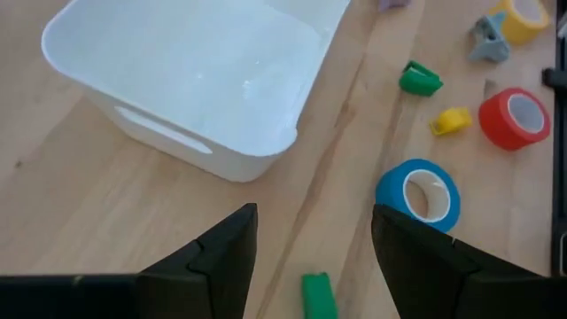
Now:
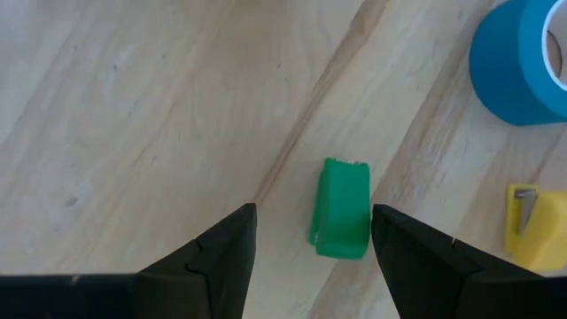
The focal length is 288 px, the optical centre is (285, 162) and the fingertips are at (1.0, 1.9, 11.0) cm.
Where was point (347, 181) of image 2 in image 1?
[318, 288]
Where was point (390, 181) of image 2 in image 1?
[344, 284]
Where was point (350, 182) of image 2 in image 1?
[319, 288]
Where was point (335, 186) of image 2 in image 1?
[312, 293]
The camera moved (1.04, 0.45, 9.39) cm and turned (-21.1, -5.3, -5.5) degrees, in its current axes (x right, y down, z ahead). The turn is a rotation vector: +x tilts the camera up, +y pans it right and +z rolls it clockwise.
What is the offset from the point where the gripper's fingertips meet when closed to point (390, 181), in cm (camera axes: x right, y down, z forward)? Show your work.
Same point in image 1: (344, 284)
Lens distortion: small
With the camera's turn undone = (344, 284) rotated by (21.1, 5.3, 5.5) degrees = (360, 179)
Shift in x = 360 − 390 = -30 px
Pixels from centre = 360 − 285 = 75 px
Depth = (focal length × move right − pixels from centre × move ahead) ÷ shift = (288 × 1.04 − 75 × 9.39) ÷ (-30) = (299.52 − 704.25) ÷ (-30) = -404.73 ÷ (-30) = 13.5 cm
Right of the camera = (x − centre x) × depth ÷ focal length = (390 − 285) × 13.5 ÷ 288 = 4.9 cm
Down from the camera = (y − centre y) × depth ÷ focal length = (181 − 162) × 13.5 ÷ 288 = 0.9 cm
Offset = (right, down, depth) − fingertips = (4.9, 0.9, 13.5) − (1.0, 1.9, 11.0) = (3.9, -1.0, 2.5) cm
Between the fingers? no
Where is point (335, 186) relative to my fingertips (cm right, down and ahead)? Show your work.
Same point in image 1: (312, 293)
Lens distortion: small
With the camera's turn undone = (312, 293) rotated by (21.1, 5.3, 5.5) degrees = (329, 183)
Shift in x = 329 − 335 = -6 px, too small to triangulate
Depth by eye ≈ 11.1 cm
Right of the camera = (x − centre x) × depth ÷ focal length = (335 − 285) × 11.1 ÷ 288 = 1.9 cm
Down from the camera = (y − centre y) × depth ÷ focal length = (186 − 162) × 11.1 ÷ 288 = 0.9 cm
Offset = (right, down, depth) − fingertips = (1.9, 0.9, 11.1) − (1.0, 1.9, 11.0) = (0.9, -1.0, 0.1) cm
Between the fingers? yes
